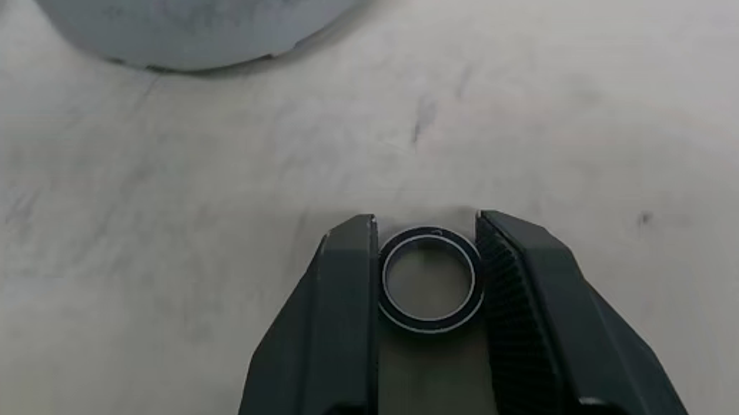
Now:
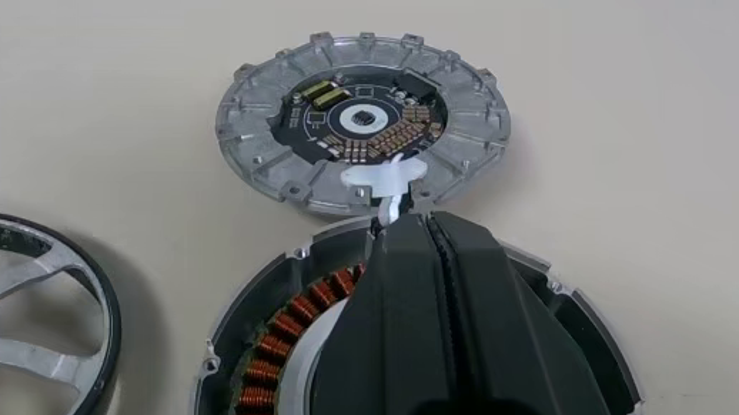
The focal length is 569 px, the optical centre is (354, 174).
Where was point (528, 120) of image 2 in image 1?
out of view
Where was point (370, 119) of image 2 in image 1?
out of view
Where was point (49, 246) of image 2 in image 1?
out of view
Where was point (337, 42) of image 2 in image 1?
out of view
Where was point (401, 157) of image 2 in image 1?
out of view
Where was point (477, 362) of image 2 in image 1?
on the gripper
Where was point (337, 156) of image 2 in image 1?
out of view
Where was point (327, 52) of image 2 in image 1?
out of view
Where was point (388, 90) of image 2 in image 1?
out of view
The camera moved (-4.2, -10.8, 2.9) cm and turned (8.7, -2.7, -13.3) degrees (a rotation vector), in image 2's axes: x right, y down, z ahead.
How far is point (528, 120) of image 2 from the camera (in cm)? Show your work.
Same point in image 1: out of view, so can't triangulate
Depth by eye: about 21.1 cm
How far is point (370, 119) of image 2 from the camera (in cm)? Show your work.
Same point in image 1: out of view, so can't triangulate
Depth by eye: about 18.1 cm
